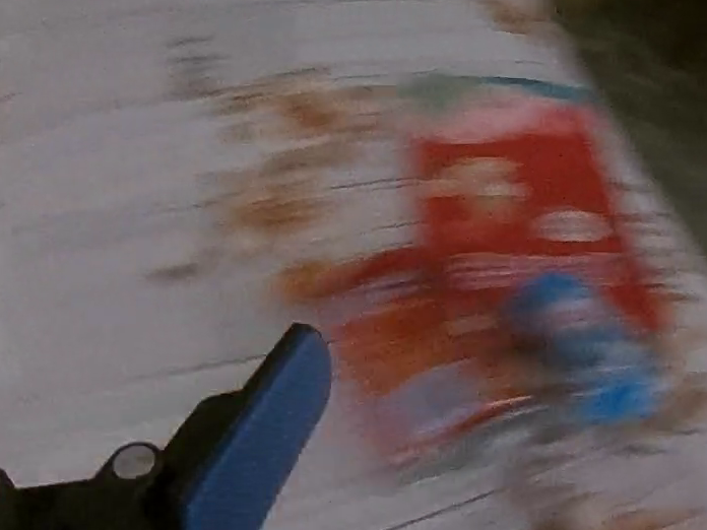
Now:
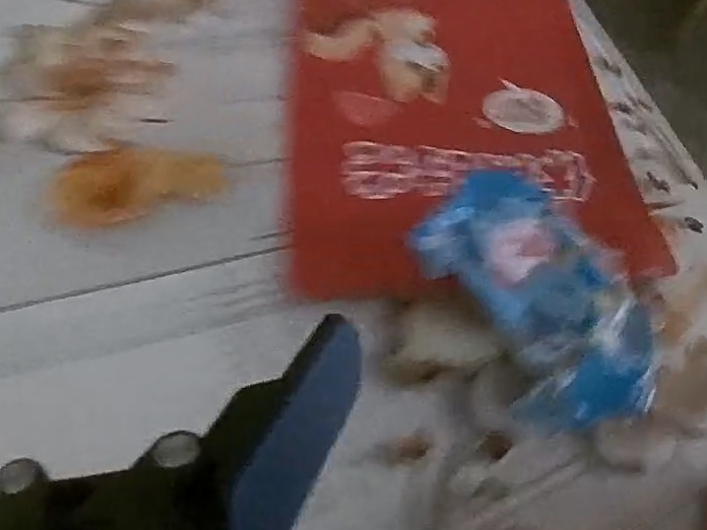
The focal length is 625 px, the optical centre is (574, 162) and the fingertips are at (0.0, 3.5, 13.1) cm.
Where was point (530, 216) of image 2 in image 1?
[577, 297]
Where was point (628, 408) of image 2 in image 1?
[639, 415]
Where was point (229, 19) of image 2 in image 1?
[367, 168]
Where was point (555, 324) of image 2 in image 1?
[592, 364]
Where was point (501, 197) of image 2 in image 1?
[557, 285]
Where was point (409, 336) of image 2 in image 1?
[502, 370]
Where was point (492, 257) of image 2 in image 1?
[552, 323]
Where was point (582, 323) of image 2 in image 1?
[610, 364]
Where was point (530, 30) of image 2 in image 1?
[576, 167]
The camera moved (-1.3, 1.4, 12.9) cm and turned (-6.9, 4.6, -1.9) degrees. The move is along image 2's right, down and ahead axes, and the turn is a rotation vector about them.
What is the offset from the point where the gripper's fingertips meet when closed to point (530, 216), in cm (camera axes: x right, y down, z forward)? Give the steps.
In image 1: (577, 297)
Lens distortion: small
With the camera's turn undone = (577, 297) rotated by (6.9, -4.6, 1.9) degrees = (524, 219)
Disparity in x = 524 - 530 = -6 px, too small to triangulate
Depth by eye ≈ 18.7 cm
Right of the camera = (x - centre x) · depth / focal length = (530 - 574) · 18.7 / 625 = -1.3 cm
Down from the camera = (y - centre y) · depth / focal length = (216 - 162) · 18.7 / 625 = 1.6 cm
Offset = (right, down, depth) - fingertips = (-1.3, 1.6, 18.7) - (0.0, 3.5, 13.1) = (-1.3, -1.9, 5.6) cm
Between the fingers? no
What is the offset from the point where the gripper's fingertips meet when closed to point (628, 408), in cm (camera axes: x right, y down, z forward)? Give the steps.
In image 1: (639, 415)
Lens distortion: too large to triangulate
Depth by eye ≈ 17.2 cm
Right of the camera ≈ 1.6 cm
Down from the camera ≈ 7.2 cm
Offset = (right, down, depth) - fingertips = (1.6, 7.2, 17.2) - (0.0, 3.5, 13.1) = (1.6, 3.7, 4.1) cm
Between the fingers? no
